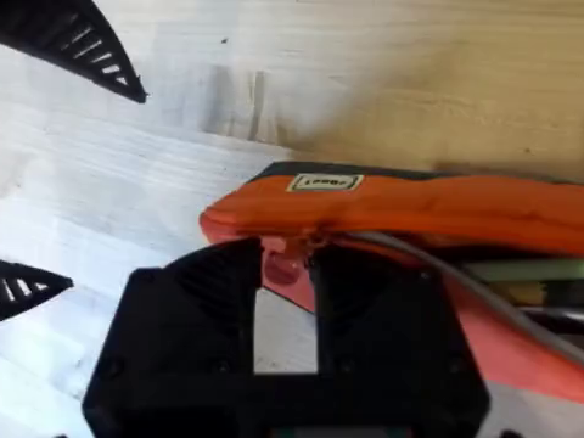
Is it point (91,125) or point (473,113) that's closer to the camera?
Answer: Point (473,113)
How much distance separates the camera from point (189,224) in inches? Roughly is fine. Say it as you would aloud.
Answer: Thirteen inches
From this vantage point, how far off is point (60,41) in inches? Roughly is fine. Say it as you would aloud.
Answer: Eight inches
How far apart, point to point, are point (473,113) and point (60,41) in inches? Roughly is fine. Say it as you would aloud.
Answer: Eight inches
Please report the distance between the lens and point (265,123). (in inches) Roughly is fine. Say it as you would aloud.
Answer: Twelve inches
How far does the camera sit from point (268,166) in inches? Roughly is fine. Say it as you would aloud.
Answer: Twelve inches
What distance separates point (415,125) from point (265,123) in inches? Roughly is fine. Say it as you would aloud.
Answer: Four inches
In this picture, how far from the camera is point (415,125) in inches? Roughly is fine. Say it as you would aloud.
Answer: Ten inches
